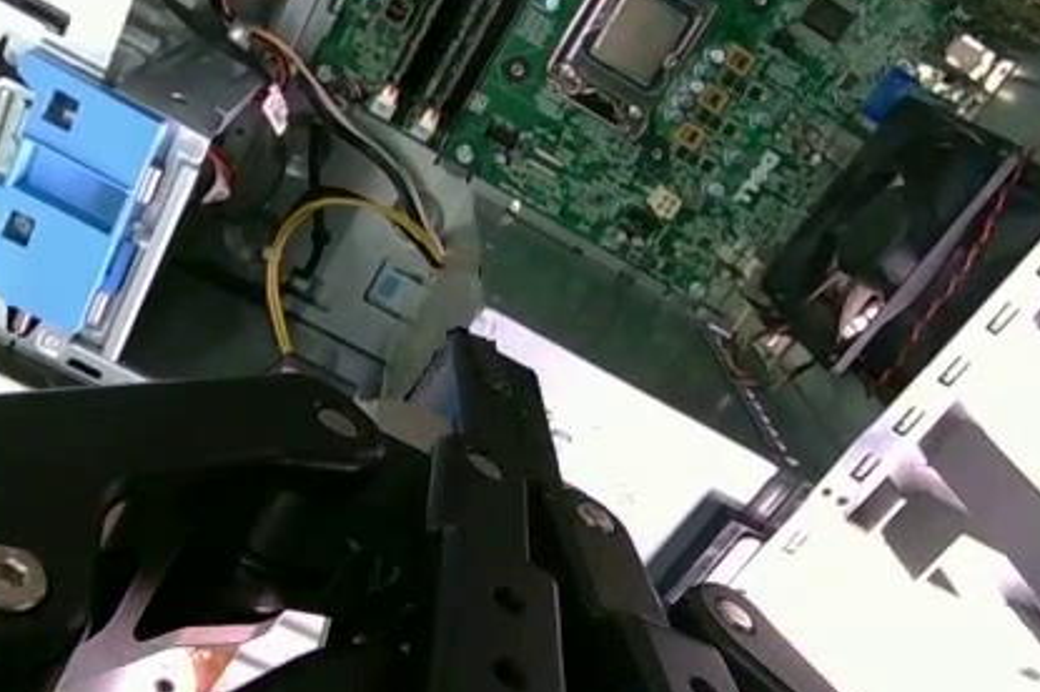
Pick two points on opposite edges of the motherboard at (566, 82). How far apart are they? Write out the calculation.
Physical size ≈ 25.6 cm
Edges: (332, 82), (915, 82)
Size in the image = 915 - 332 = 583 px
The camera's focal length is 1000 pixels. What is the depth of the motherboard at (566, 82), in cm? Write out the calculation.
Distance from the camera = focal length * physical size / size in the image = 1000 * 25.6 / 583 = 43.9 cm
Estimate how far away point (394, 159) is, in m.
0.465
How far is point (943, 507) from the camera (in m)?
0.538
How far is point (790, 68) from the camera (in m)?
0.432
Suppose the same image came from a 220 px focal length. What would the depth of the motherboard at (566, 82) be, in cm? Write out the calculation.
Distance from the camera = focal length * physical size / size in the image = 220 * 25.6 / 583 = 9.7 cm
